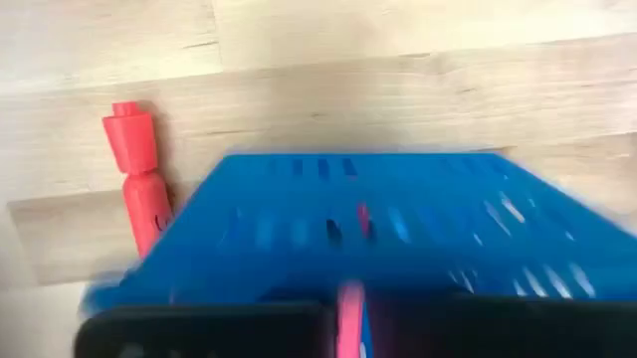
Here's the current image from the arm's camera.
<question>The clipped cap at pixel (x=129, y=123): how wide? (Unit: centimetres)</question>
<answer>1.6</answer>
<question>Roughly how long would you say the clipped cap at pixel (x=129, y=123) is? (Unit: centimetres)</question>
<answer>2.9</answer>
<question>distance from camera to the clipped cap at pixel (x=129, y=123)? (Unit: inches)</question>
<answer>5.0</answer>
